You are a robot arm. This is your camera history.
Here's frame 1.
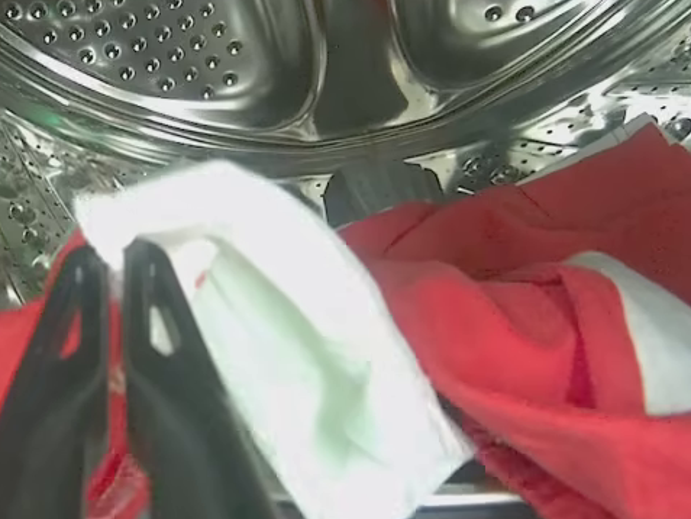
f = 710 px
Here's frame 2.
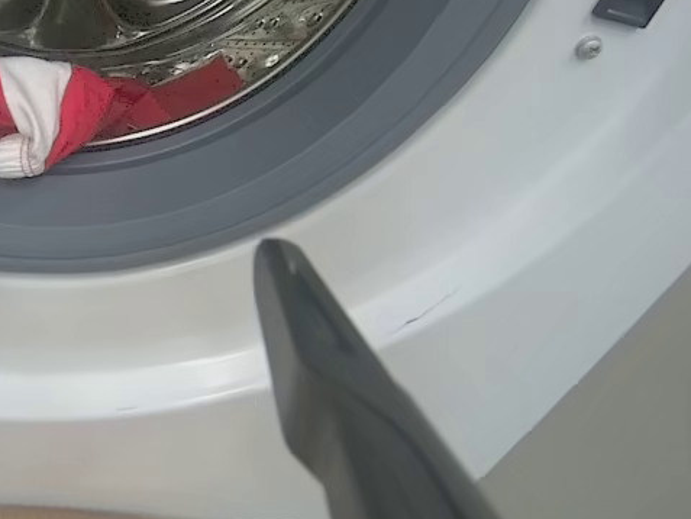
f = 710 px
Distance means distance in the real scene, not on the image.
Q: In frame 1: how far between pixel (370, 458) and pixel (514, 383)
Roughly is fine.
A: It's about 1 inch.
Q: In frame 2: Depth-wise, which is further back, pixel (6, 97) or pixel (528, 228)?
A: Pixel (528, 228) is more distant.
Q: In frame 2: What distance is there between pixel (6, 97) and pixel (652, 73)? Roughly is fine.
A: ~10 inches
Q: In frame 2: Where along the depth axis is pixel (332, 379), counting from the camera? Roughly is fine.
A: It's 3 inches away.
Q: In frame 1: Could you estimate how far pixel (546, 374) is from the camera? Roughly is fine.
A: It's roughly 6 inches from the lens.
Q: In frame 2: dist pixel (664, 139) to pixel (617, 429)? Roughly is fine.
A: Close to 25 inches.
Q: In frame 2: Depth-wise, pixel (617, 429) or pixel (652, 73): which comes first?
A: Pixel (652, 73) is closest.
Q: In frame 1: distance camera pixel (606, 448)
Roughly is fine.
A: The depth is 5 inches.
